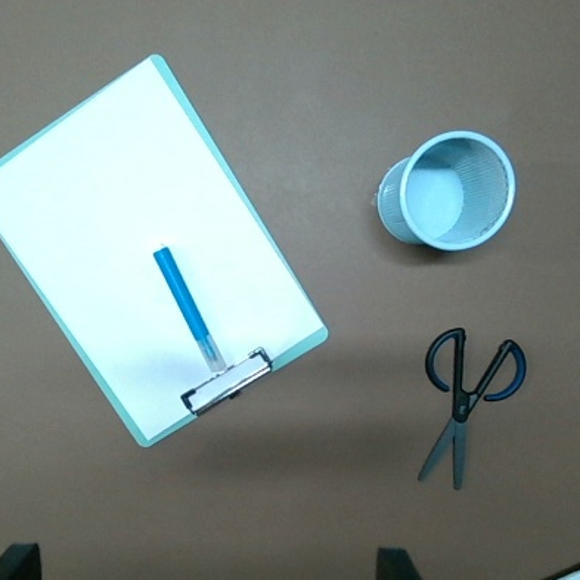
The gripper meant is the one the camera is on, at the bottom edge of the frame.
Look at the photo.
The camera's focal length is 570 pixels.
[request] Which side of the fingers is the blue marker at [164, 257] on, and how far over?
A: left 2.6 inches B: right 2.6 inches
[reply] A
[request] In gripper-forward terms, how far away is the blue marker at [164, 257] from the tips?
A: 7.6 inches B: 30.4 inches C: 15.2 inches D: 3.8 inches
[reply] C
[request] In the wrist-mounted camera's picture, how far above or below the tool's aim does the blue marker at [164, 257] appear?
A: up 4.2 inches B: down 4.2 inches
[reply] A
